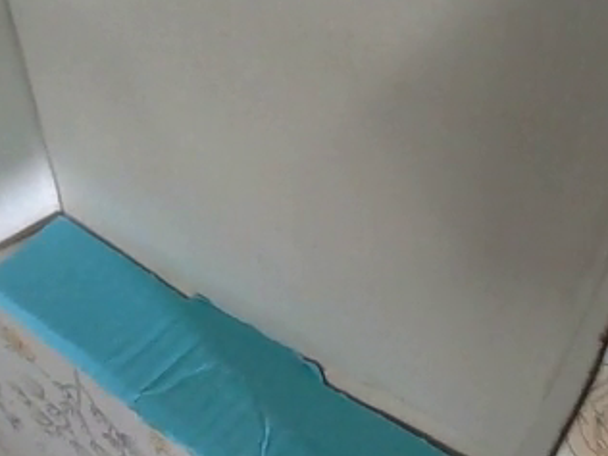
The camera is separated from the point at (x=557, y=208) by 10.4 cm.
The point at (x=143, y=408) appears at a camera distance of 16.5 cm.
Measured in 3D, the distance from the point at (x=324, y=268) to the point at (x=549, y=118) is 6.1 cm.
The depth of the point at (x=229, y=368) is 16.9 cm.
The additional distance from the camera to the point at (x=324, y=268), beyond the point at (x=512, y=189), is 3.9 cm.
The image puts the point at (x=549, y=118) at a depth of 9.7 cm.
The depth at the point at (x=526, y=256) is 11.2 cm.
